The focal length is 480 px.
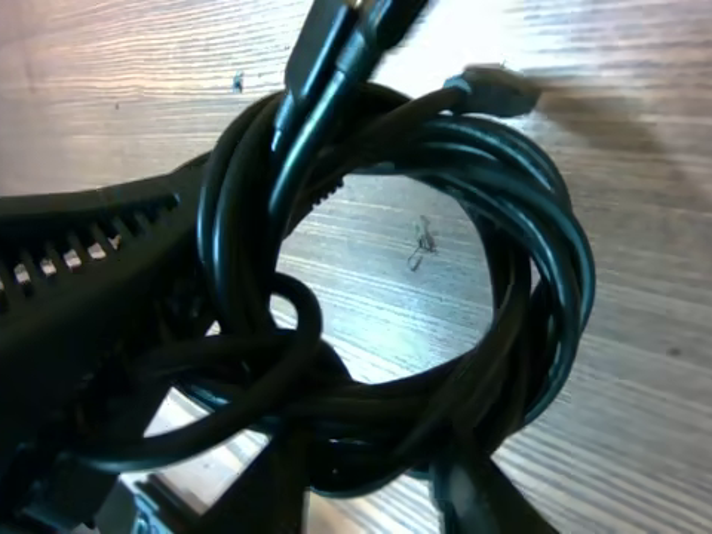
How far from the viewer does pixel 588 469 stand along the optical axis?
179mm

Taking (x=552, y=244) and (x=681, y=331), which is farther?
(x=681, y=331)

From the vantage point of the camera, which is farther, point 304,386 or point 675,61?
point 675,61

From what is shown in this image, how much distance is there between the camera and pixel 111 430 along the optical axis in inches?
4.01

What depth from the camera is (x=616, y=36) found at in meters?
0.142

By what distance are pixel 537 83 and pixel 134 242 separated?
0.135m

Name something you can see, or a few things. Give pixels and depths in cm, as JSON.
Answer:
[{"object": "coil", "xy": [411, 298], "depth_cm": 21.6}]

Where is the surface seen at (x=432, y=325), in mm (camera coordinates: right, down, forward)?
(34, 26, 212)

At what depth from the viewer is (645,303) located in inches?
6.01

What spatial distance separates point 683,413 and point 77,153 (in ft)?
1.521

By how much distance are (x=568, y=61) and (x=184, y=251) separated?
0.433 feet

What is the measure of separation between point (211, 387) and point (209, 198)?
0.039m

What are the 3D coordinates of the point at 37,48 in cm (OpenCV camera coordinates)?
(-27.8, -19.2, 42.9)

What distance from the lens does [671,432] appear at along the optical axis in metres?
0.156

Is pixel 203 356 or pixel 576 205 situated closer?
pixel 203 356

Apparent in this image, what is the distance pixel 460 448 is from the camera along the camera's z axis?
0.077 m

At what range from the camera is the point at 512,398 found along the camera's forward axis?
0.112 meters

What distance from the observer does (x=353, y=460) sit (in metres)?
0.100
